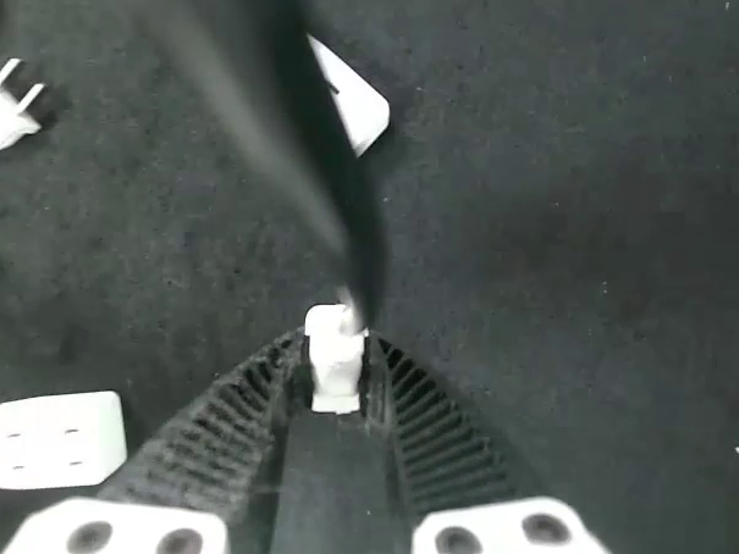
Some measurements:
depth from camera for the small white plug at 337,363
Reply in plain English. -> In camera coordinates, the small white plug at 337,363 has a depth of 12.5 centimetres.
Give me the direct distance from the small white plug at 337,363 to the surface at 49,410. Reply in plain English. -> The straight-line distance between the small white plug at 337,363 and the surface at 49,410 is 14.8 centimetres.
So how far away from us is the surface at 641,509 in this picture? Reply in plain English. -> From where the picture was taken, the surface at 641,509 is about 21.8 centimetres away.
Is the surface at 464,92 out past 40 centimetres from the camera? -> no
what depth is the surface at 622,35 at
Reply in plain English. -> Looking through the camera, the surface at 622,35 is about 19.9 centimetres away.
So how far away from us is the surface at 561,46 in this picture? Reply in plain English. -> The camera is separated from the surface at 561,46 by 20.0 centimetres.
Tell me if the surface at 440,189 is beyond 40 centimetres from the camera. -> no
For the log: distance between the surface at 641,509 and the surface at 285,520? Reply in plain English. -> The surface at 641,509 and the surface at 285,520 are 13.8 centimetres apart.
